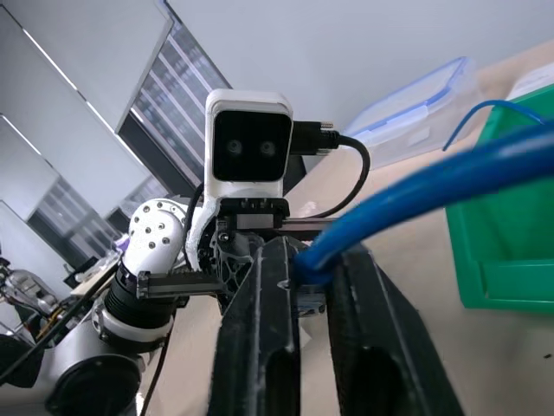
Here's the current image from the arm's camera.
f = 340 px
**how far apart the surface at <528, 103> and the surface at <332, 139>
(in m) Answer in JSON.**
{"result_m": 0.168}

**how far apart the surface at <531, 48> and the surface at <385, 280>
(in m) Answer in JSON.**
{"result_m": 0.704}

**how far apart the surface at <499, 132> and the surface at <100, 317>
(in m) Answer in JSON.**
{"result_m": 0.334}

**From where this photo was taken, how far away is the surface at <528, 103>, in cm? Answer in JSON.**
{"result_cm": 25.2}

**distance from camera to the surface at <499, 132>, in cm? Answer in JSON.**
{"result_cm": 23.9}

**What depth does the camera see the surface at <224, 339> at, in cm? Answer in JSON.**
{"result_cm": 6.1}

